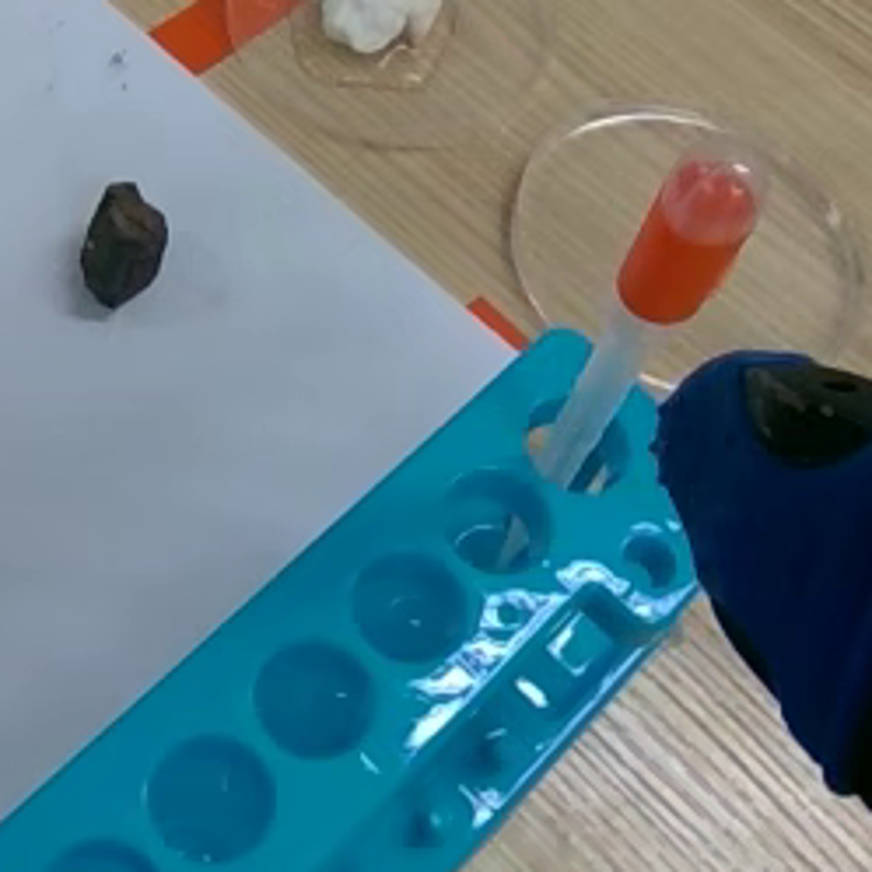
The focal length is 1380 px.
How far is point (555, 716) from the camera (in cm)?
22.7
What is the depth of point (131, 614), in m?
0.291
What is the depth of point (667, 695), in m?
0.296
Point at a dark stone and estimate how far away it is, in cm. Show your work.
Position in the image: (124, 246)
Edges: (107, 306), (139, 195)
Apparent size = sqrt((139 - 107)^2 + (306 - 195)^2) = 116 px
True size ≈ 2.7 cm
Distance from the camera = focal length * true size / apparent size = 1380 * 2.7 / 116 = 32.1 cm
